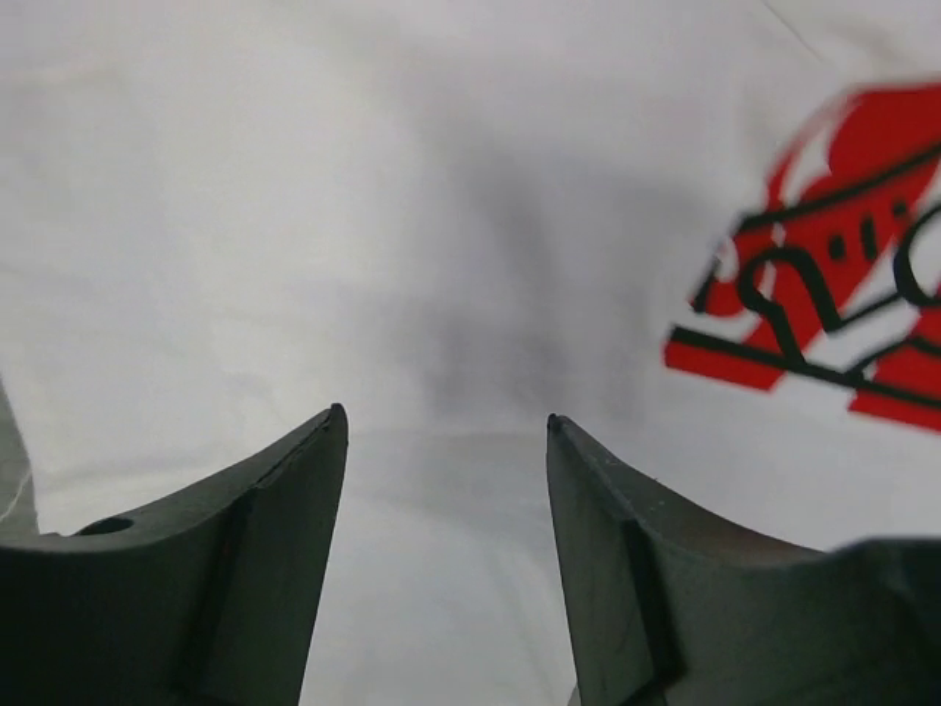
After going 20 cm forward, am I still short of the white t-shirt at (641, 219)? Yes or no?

no

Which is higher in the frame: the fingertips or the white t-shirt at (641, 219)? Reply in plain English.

The white t-shirt at (641, 219) is higher in the frame.

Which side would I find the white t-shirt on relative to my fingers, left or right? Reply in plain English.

Right, no doubt.

